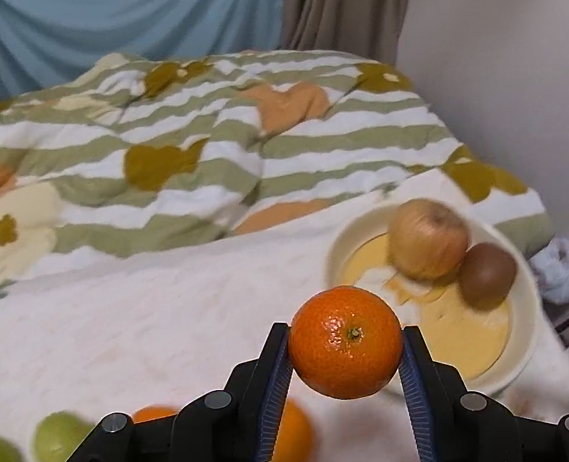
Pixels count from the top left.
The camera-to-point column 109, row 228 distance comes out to 59.5 centimeters.
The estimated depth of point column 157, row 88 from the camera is 94.4 centimeters.
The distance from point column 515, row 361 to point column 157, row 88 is 105.4 centimeters.
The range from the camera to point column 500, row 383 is 20.4 centimeters.
